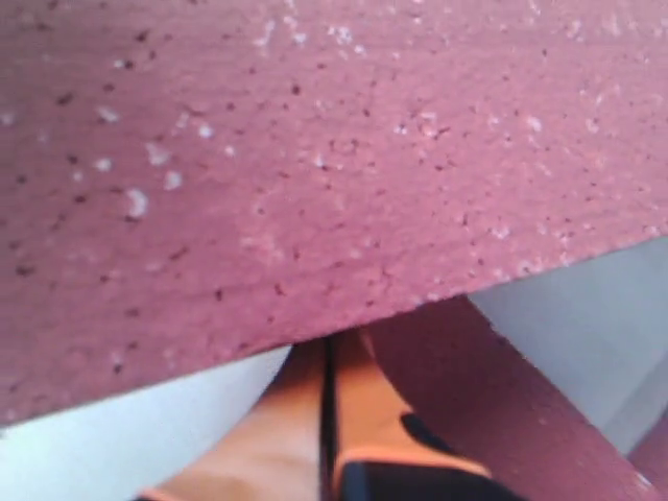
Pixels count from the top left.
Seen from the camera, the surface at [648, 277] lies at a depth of 24.4 cm.
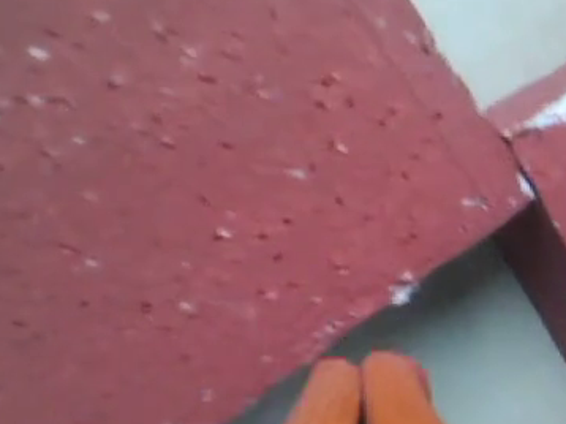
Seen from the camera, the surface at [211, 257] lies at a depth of 13.6 cm.
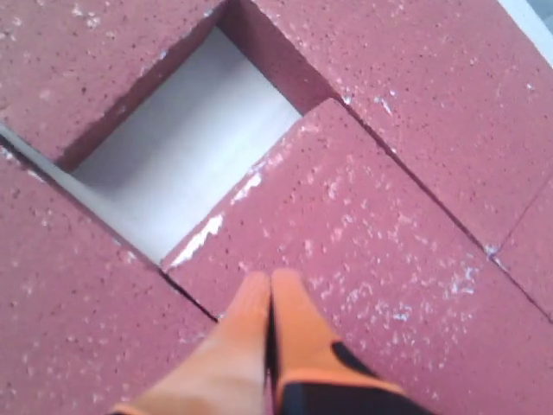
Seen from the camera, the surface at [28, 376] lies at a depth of 16.4 cm.
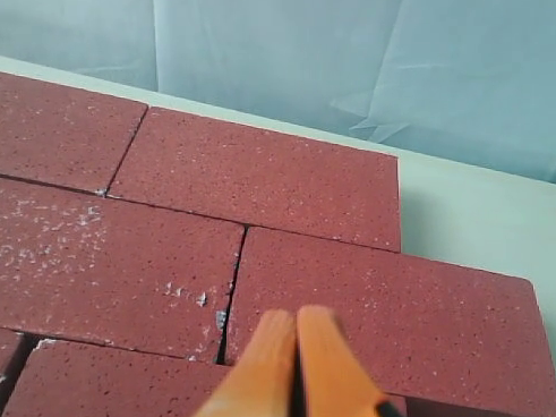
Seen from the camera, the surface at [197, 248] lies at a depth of 42.2 cm.
